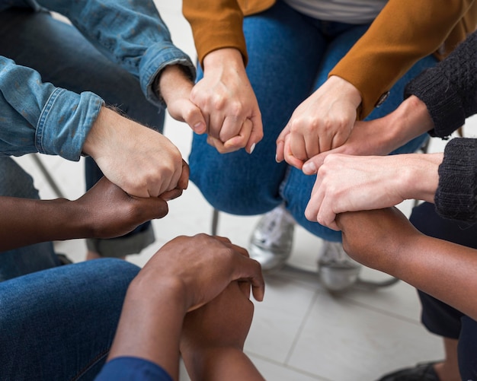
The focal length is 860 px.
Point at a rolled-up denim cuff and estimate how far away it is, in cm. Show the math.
Location: (122, 244)
Edges: (88, 249), (155, 238)
Span in the image = sqrt((155 - 88)^2 + (249 - 238)^2) = 68 px
True span: about 17.0 cm
Depth = focal length * true span / span in the image = 860 * 17.0 / 68 = 215.0 cm
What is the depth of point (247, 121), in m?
1.826
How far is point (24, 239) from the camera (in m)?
1.595
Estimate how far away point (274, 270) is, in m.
2.442
